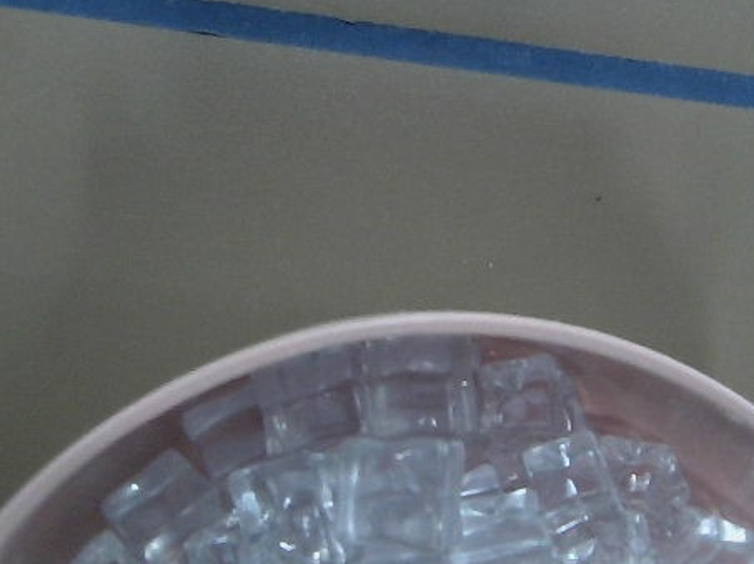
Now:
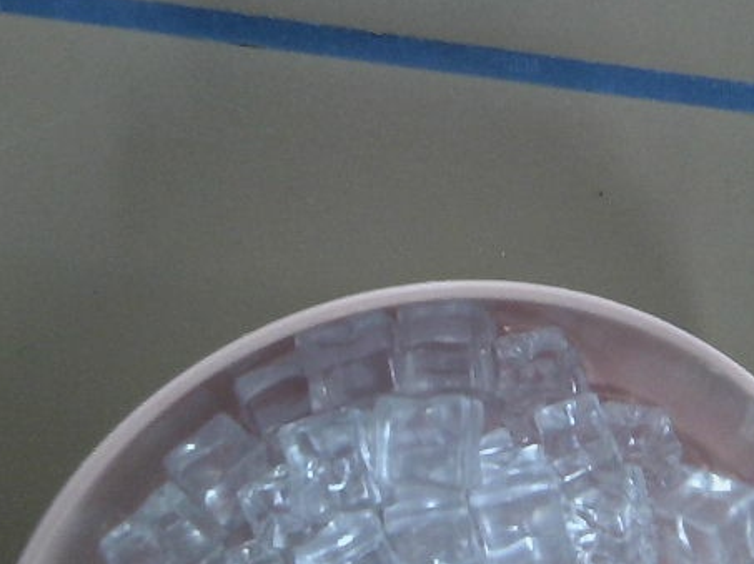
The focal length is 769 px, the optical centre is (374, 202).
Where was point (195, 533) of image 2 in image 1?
out of view
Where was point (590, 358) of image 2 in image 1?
[586, 389]
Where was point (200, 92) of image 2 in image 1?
[153, 86]
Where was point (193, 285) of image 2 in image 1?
[146, 301]
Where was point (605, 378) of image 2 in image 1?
[603, 409]
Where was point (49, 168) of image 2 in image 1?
out of view
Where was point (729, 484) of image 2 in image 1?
[744, 534]
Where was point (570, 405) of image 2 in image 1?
[563, 444]
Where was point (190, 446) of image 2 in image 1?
[134, 487]
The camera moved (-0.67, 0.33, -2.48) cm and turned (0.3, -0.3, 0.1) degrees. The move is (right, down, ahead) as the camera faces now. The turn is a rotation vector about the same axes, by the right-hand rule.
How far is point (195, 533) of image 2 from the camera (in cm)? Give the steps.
Same point in image 1: out of view, so can't triangulate
Estimated depth: about 20.5 cm
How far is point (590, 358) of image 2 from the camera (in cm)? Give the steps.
Same point in image 1: (586, 389)
Lens distortion: small
Without the rotation = (586, 389) rotated by (-0.3, 0.3, -0.1) degrees = (591, 393)
Shift in y = 393 - 358 = 35 px
Pixels from centre = 393 - 202 = 191 px
Depth = (focal length * move down - pixels from centre * move ahead) / shift = (769 * 0.33 - 191 * (-2.48)) / 35 = (253.77 - (-473.68)) / 35 = 727.45 / 35 = 20.8 cm
